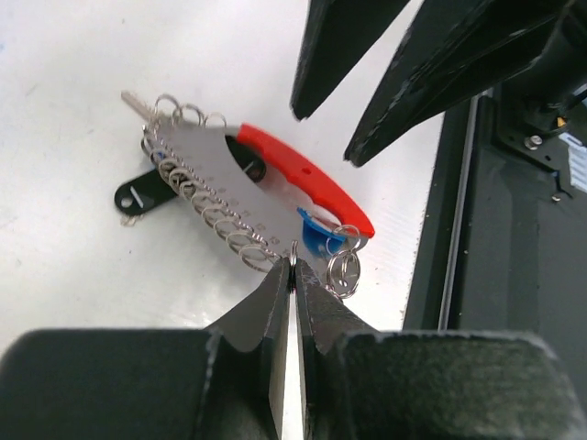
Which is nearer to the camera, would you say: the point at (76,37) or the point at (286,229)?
point at (286,229)
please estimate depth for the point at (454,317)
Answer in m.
0.242
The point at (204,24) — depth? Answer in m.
0.282
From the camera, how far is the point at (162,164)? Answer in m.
0.200
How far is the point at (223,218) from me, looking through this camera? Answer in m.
0.181
